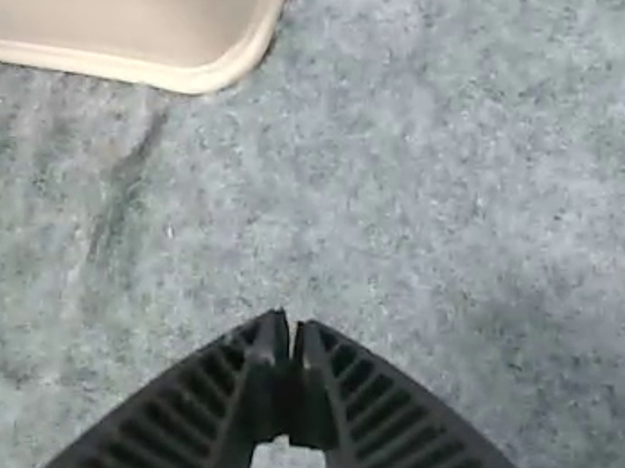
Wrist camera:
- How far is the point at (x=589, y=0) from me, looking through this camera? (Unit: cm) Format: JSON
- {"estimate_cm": 19.5}
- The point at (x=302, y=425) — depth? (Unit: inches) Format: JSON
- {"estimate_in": 4.9}
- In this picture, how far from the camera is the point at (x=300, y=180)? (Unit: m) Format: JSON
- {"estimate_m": 0.198}
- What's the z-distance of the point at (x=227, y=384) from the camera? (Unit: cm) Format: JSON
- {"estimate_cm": 11.6}
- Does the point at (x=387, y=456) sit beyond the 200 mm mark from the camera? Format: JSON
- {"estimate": false}
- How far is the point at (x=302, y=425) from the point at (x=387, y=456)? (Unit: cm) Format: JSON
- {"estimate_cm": 2.7}
